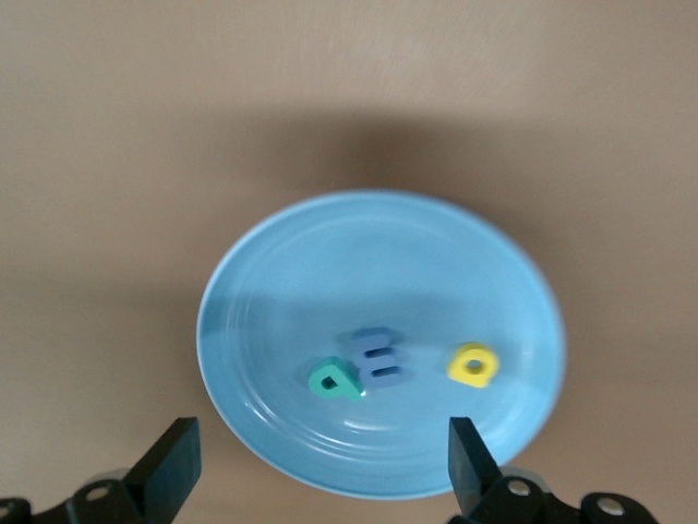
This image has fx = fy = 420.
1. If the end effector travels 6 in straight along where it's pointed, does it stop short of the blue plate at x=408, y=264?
No
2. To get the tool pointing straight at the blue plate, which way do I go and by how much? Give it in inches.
1.6 in to the right, then 2.3 in up
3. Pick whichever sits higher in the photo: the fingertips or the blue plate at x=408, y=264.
The blue plate at x=408, y=264
